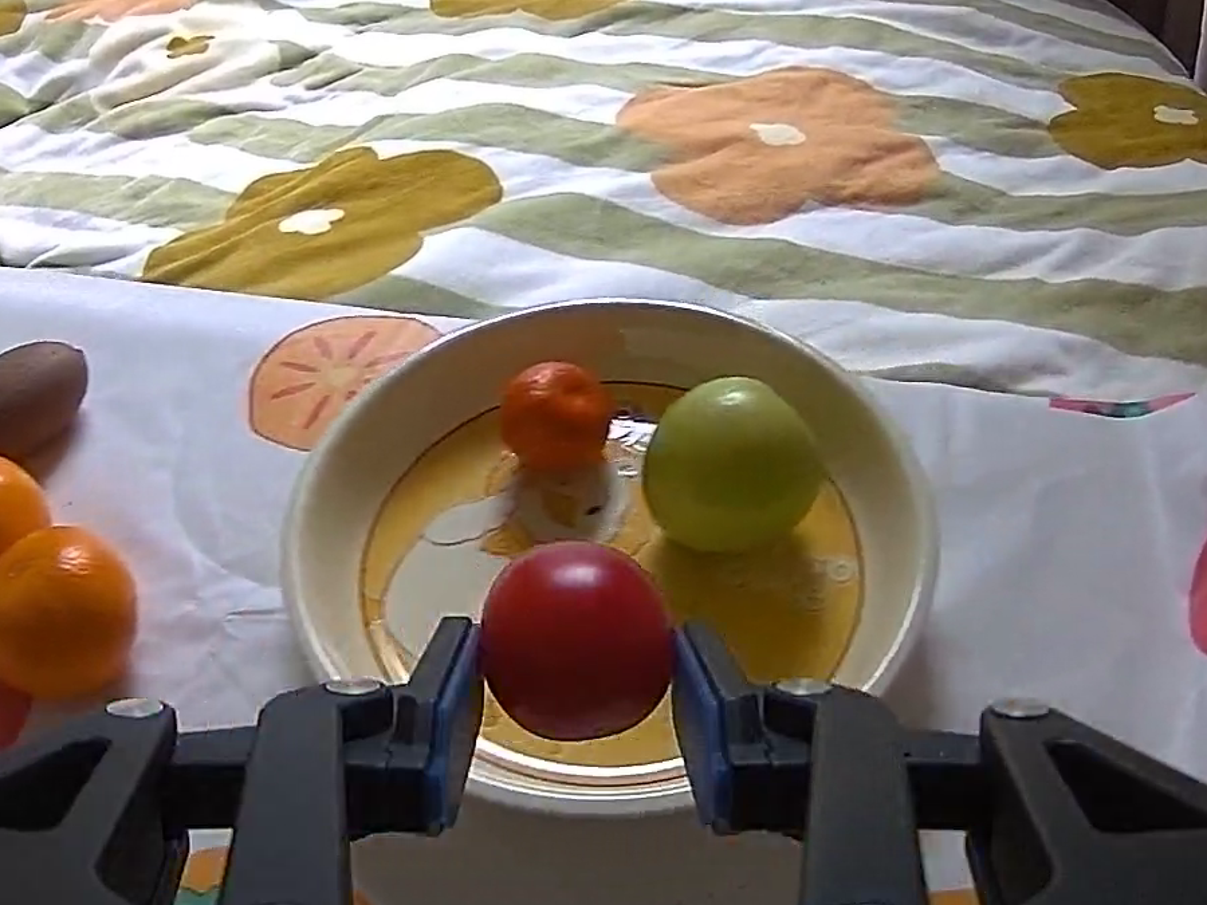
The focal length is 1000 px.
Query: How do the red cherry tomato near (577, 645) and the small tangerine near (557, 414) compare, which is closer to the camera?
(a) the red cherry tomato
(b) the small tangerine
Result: (a)
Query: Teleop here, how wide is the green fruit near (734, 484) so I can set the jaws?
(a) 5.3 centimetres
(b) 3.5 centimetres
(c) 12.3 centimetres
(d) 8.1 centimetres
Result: (a)
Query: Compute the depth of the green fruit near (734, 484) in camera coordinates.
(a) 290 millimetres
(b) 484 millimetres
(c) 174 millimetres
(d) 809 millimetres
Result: (a)
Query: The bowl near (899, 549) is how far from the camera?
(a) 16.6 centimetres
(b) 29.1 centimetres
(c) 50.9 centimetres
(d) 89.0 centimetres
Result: (b)
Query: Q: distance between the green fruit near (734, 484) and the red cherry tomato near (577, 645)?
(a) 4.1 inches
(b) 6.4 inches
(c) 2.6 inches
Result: (b)
